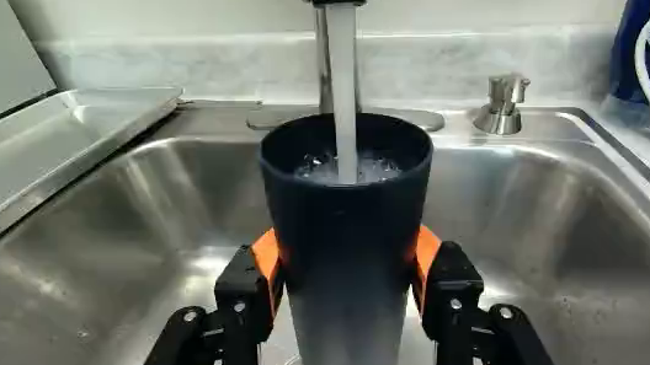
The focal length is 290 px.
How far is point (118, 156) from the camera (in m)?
0.347
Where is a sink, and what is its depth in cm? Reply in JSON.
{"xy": [555, 240], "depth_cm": 31.1}
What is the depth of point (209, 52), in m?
0.443
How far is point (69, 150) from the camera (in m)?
0.369
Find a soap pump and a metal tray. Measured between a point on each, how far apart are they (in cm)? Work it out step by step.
Soap pump: pixel (501, 107), depth: about 33.8 cm
Metal tray: pixel (63, 149), depth: about 37.3 cm
Difference in the image plane: about 54.4 cm
Depth difference = 37.3 - 33.8 = 3.5 cm
Total distance = sqrt(difference in the image plane^2 + depth difference^2) = sqrt(54.4^2 + 3.5^2) = 54.5 cm
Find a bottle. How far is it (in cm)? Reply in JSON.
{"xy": [637, 14], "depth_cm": 29.6}
